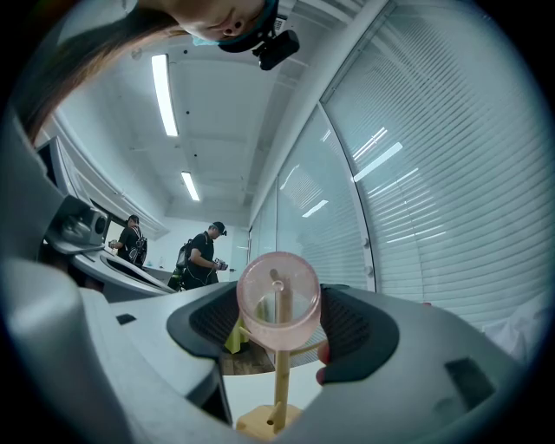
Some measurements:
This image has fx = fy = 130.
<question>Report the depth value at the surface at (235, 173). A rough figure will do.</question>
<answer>approx. 10 feet</answer>
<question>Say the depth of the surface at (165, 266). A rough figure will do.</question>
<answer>approx. 9 feet</answer>
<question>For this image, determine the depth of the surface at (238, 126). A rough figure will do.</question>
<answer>approx. 6 feet</answer>
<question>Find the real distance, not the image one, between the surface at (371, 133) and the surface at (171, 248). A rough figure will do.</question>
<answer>approx. 15 feet</answer>
